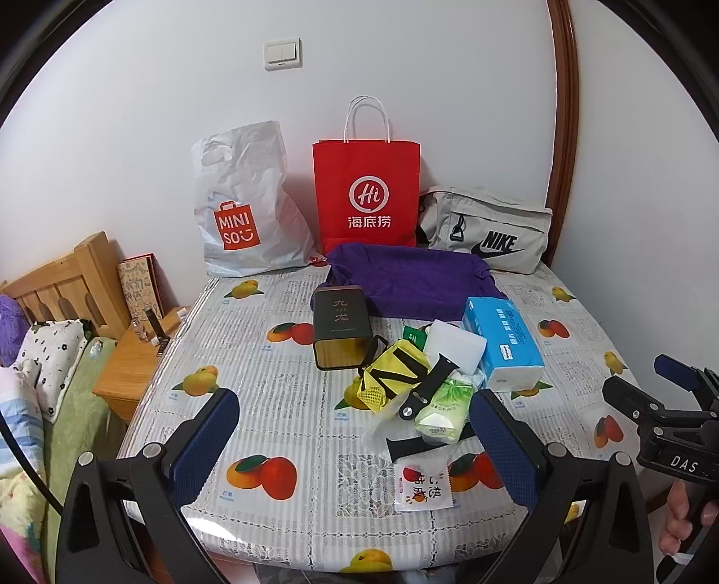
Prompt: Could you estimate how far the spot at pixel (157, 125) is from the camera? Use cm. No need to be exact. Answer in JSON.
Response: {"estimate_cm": 47}

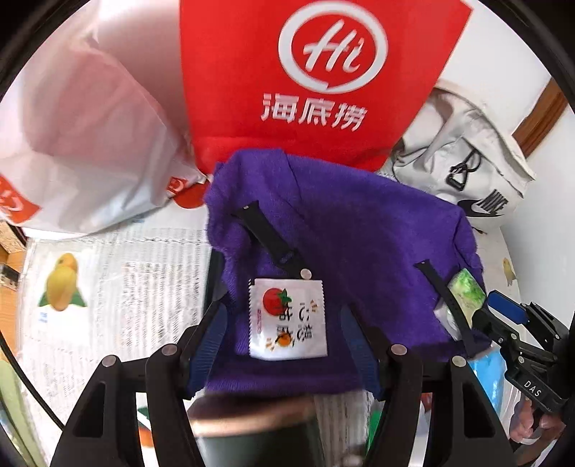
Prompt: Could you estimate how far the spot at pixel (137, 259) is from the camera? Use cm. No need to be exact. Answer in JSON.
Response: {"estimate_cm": 17}

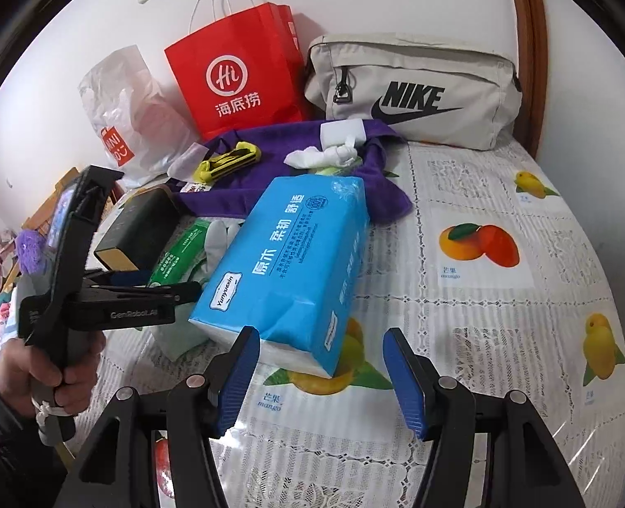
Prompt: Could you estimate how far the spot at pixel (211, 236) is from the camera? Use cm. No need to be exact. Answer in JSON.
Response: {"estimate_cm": 25}

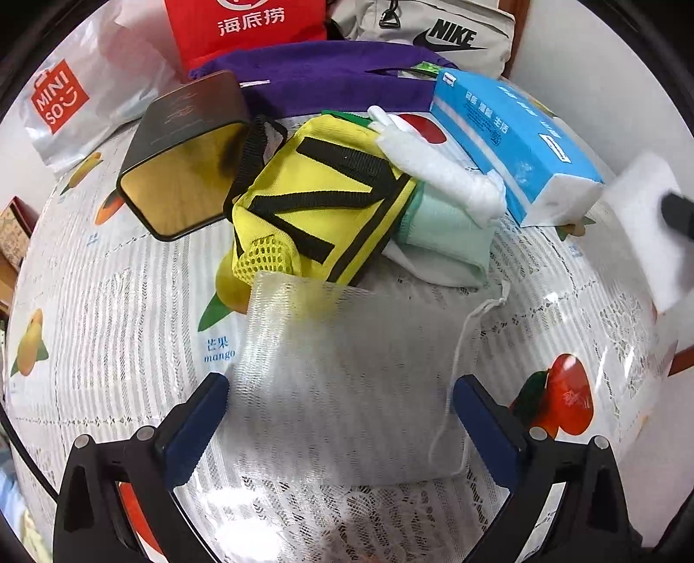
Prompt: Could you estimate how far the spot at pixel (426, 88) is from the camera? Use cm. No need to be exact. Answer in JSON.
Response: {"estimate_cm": 18}

